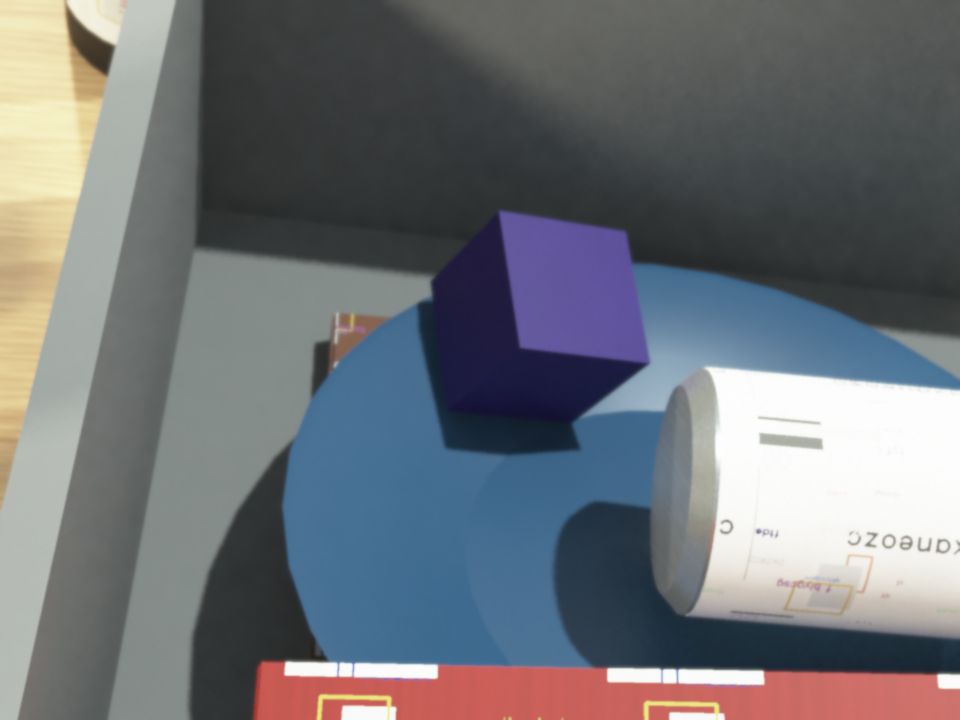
The spot at pixel (657,277) closer than the block located at (537,319)?
=> nope
The spot at pixel (407,296) closer than the spot at pixel (181,597)?
=> nope
the depth at the spot at pixel (649,447), in cm?
=> 41.6
How far off is the spot at pixel (815,367) from whoever took this picture, in cm?
=> 43.8
For this image, is the spot at pixel (584,51) less than 90 cm away from the camera?
=> yep
Give me the direct distance from the block located at (537,319) to the spot at pixel (910,358). [cm]
=> 11.8
